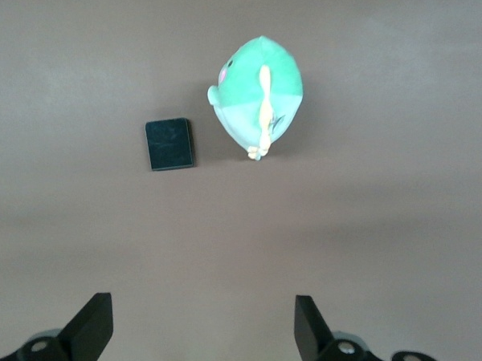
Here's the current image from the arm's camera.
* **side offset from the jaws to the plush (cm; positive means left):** -4.5
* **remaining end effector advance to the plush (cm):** 20.2
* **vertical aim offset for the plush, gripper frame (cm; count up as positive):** 14.0
